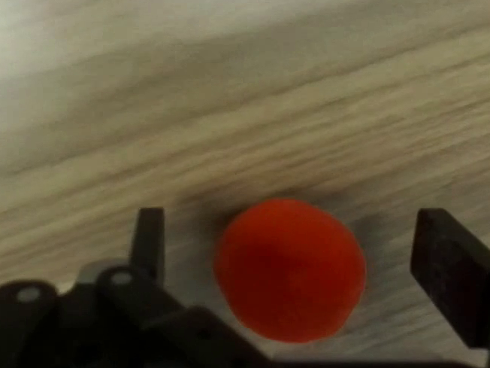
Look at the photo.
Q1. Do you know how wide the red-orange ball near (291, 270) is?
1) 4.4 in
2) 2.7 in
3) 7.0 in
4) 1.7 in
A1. 4) 1.7 in

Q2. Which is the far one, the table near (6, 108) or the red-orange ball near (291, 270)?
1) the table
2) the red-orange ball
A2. 1) the table

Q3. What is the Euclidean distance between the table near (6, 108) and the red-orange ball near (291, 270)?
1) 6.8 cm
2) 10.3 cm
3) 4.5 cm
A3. 2) 10.3 cm

